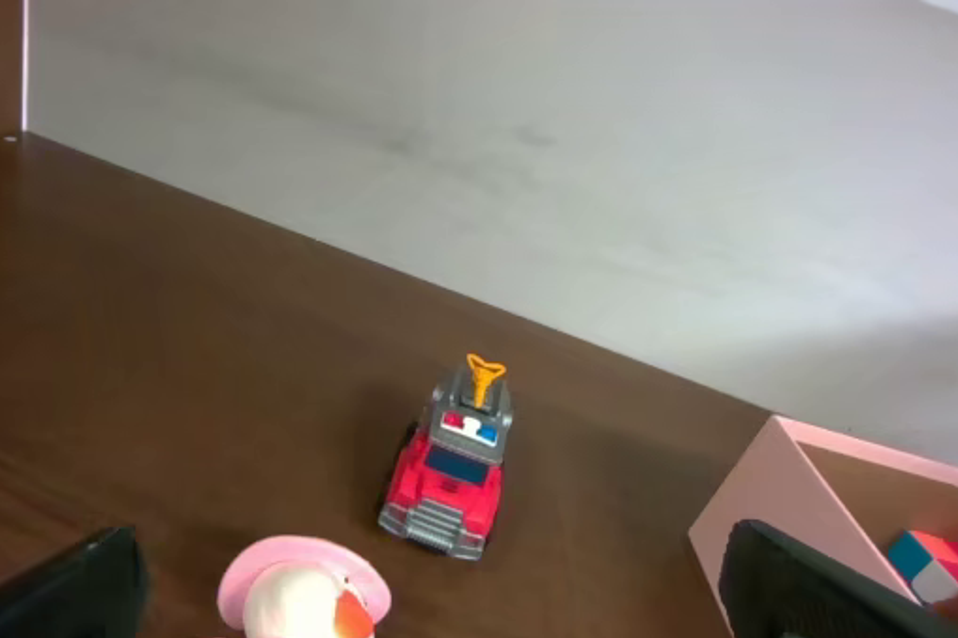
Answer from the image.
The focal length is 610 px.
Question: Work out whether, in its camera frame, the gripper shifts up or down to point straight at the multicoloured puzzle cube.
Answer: down

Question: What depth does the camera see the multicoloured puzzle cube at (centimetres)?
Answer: 36.3

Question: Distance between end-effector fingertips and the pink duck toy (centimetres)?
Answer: 14.8

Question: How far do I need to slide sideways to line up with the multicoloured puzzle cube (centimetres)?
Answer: 30.2 right

